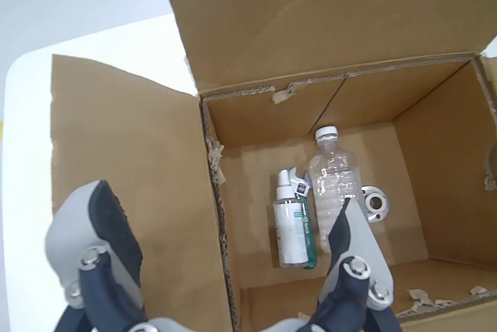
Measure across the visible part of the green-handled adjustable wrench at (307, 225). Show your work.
Physical span ≈ 13.0 cm
Edges: (299, 177), (314, 267)
Span in the image = √((314 - 299)² + (267 - 177)²) = 91 px
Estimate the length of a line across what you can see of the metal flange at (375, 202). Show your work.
Physical span ≈ 5.3 cm
Edges: (372, 186), (380, 221)
Span in the image = √((380 - 372)² + (221 - 186)²) = 36 px
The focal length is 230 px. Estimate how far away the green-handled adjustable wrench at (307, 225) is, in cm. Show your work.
Depth = focal length · physical span / span in the image = 230 · 13.0 / 91 = 32.9 cm
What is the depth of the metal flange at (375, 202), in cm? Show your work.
Depth = focal length · physical span / span in the image = 230 · 5.3 / 36 = 33.9 cm
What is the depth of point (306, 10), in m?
0.166
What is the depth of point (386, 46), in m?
0.206
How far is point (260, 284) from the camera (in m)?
0.335
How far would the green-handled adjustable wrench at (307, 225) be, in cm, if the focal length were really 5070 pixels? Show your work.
Depth = focal length · physical span / span in the image = 5070 · 13.0 / 91 = 724.3 cm
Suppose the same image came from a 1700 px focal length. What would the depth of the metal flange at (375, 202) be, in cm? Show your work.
Depth = focal length · physical span / span in the image = 1700 · 5.3 / 36 = 250.3 cm
